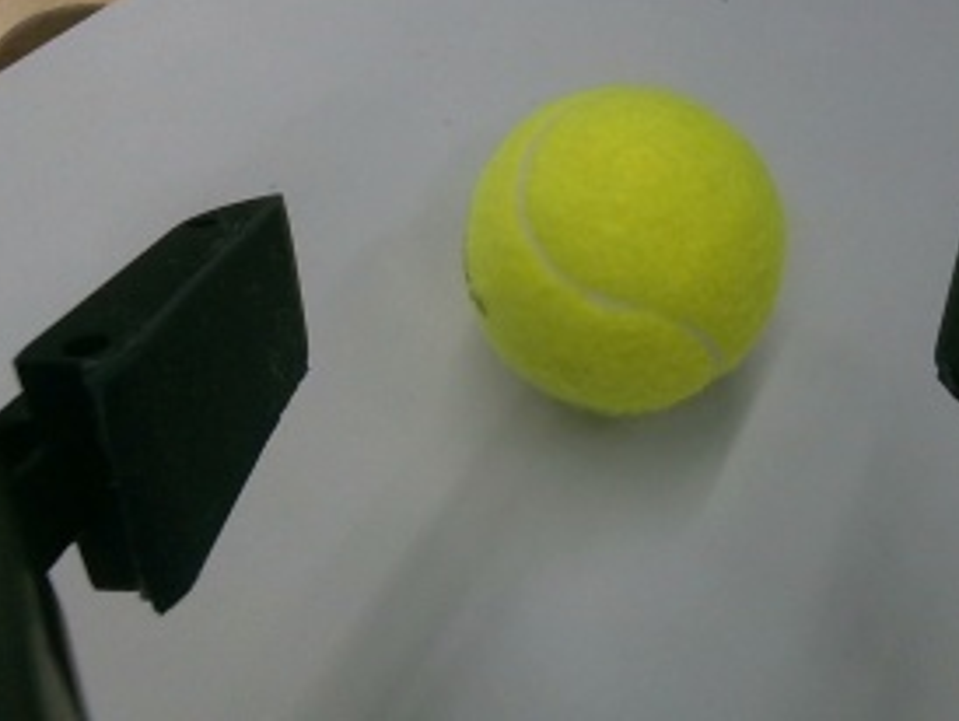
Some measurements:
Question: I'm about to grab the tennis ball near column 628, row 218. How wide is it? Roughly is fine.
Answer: 60 millimetres

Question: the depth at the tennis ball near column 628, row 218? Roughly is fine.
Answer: 131 millimetres

